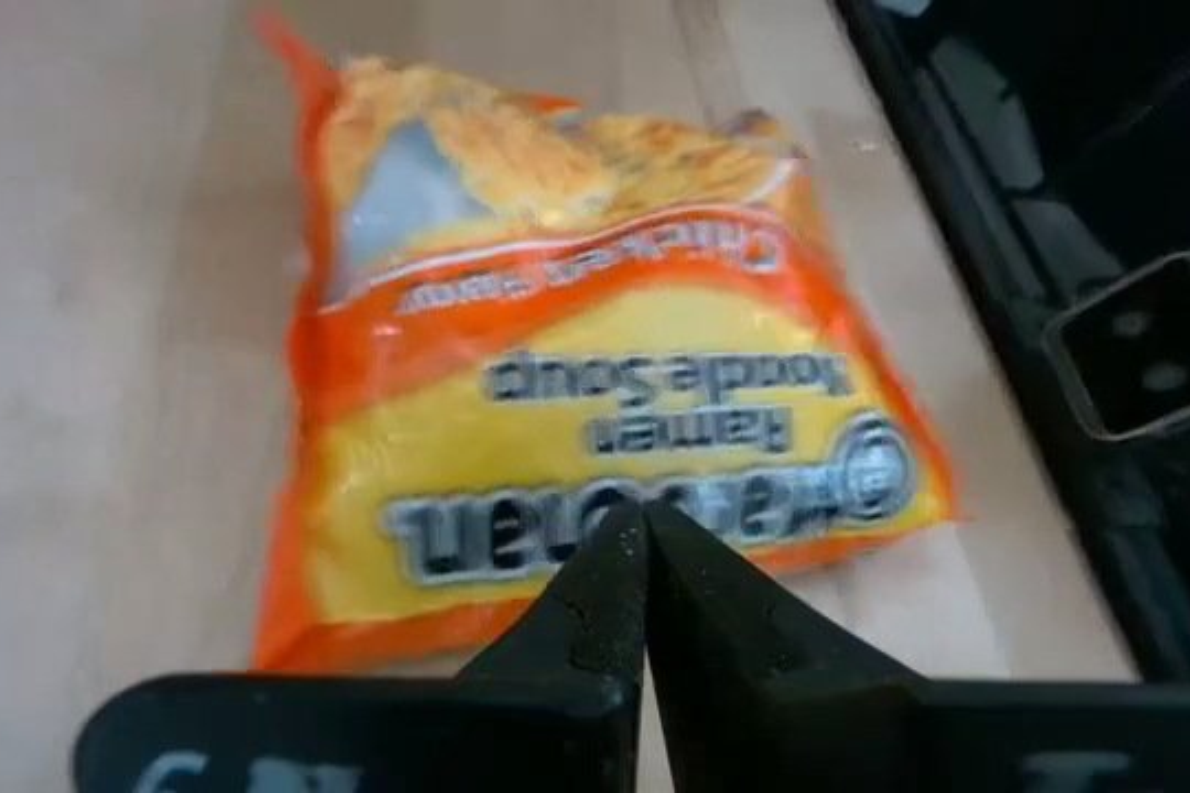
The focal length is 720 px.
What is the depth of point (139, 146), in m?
0.152
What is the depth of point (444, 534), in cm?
11.0
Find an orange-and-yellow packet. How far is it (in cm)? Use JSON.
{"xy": [580, 340], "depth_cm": 11.9}
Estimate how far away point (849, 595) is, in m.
0.159
